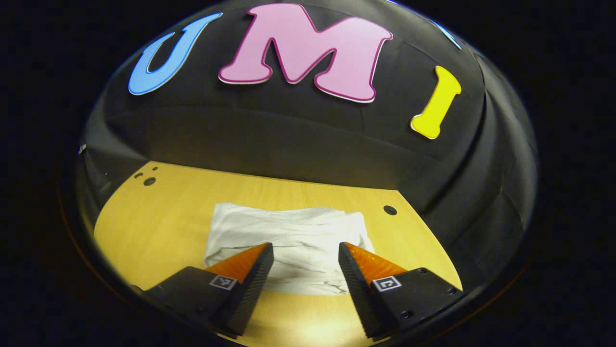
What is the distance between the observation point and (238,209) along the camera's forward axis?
331 mm

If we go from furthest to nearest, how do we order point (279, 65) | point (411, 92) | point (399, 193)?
point (399, 193) > point (411, 92) > point (279, 65)

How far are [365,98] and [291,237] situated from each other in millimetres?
377

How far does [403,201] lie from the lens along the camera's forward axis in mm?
538

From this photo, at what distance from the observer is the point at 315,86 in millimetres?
270

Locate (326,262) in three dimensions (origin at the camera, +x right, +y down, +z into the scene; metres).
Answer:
(0.034, 0.182, 0.246)

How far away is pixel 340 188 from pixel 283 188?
19.4cm

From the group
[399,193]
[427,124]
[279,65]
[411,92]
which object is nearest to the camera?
[279,65]

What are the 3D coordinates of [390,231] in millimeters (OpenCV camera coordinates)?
(249, 188, 389)

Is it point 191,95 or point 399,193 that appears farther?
point 399,193

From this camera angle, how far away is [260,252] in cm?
12.0

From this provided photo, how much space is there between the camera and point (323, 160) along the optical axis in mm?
430

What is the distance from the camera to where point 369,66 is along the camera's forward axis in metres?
0.23

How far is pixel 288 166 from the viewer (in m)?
0.44

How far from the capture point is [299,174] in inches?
18.41

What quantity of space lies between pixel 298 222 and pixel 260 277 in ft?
0.79

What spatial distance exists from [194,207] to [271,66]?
41.9cm

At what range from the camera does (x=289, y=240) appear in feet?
0.91

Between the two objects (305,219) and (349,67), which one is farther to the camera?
(305,219)

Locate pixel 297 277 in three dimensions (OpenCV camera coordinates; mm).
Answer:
(-18, 198, 213)

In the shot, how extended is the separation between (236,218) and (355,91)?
414 millimetres

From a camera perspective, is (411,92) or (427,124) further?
(427,124)

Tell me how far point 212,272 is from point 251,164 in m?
0.39
